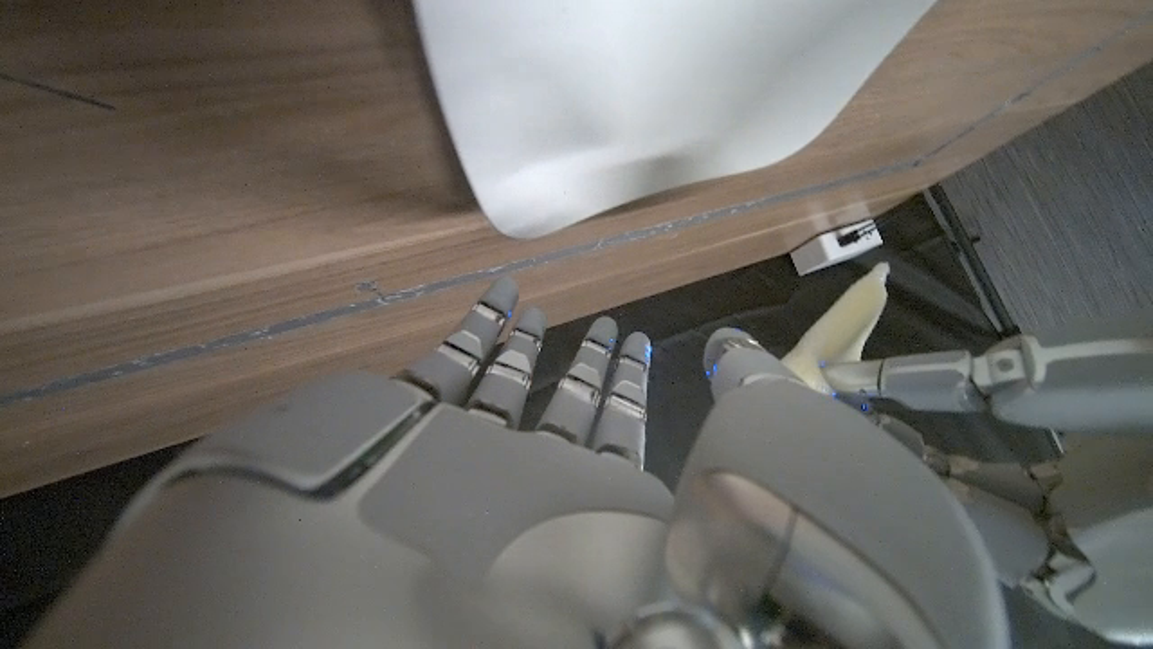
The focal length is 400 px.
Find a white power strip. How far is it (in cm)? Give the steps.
Pixel: (822, 253)
Edge pixels: (793, 261), (878, 231)
Size in the image = √((878 − 793)² + (261 − 231)²) = 90 px
True size ≈ 15.7 cm
Distance = focal length × true size ÷ size in the image = 400 × 15.7 ÷ 90 = 69.8 cm
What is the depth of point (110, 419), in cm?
32.7
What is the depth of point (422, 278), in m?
0.293
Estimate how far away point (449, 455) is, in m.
0.064
